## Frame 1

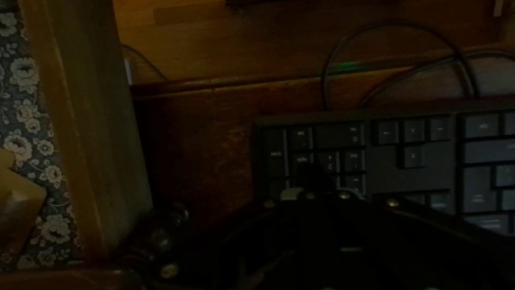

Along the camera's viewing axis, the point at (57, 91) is 6 inches out.
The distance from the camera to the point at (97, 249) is 7 inches.
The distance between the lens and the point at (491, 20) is 40 inches.
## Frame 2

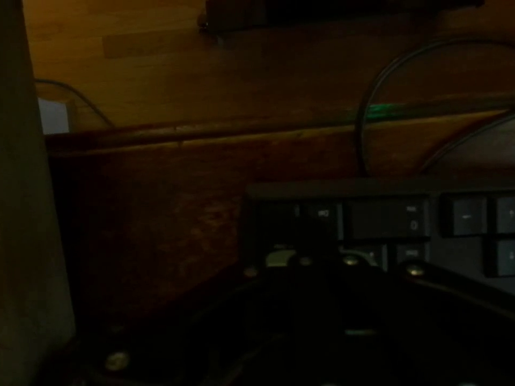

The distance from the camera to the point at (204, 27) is 39 inches.
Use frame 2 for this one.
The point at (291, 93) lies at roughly 42 inches from the camera.
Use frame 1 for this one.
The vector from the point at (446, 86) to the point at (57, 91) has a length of 10 inches.
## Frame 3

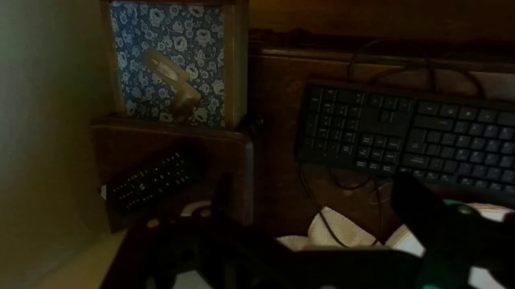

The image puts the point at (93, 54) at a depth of 20 inches.
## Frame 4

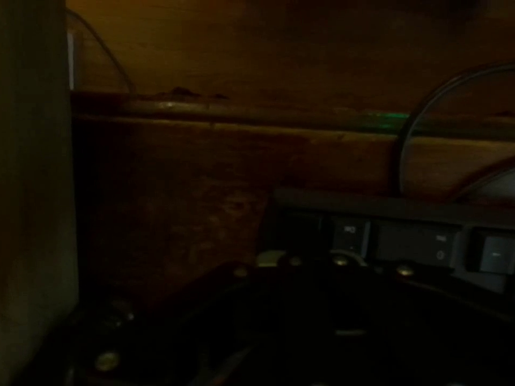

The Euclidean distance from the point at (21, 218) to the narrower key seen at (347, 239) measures 5 inches.
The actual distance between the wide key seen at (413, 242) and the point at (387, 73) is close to 38 inches.
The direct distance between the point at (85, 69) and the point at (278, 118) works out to 40 inches.
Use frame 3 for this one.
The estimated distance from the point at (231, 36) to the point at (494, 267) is 13 inches.
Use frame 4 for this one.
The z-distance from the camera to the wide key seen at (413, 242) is 7 inches.
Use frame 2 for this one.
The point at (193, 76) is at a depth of 42 inches.
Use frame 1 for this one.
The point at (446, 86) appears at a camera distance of 9 inches.
